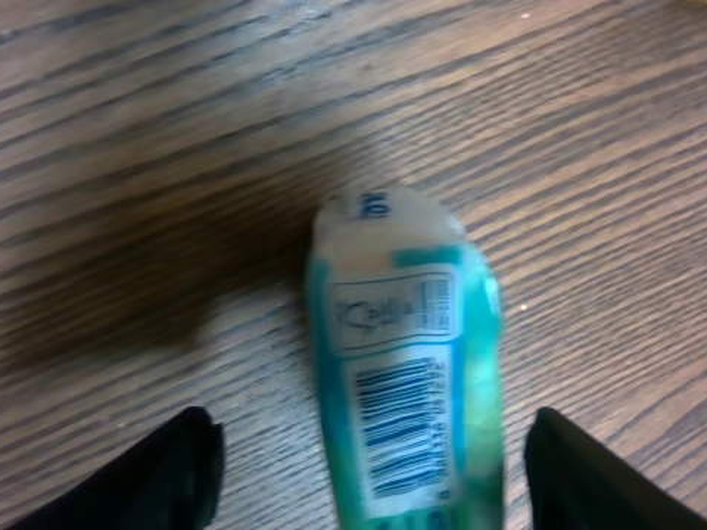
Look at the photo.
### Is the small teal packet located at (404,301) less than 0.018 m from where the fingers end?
No

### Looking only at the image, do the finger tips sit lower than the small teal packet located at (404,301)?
Yes

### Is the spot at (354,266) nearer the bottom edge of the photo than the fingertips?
No

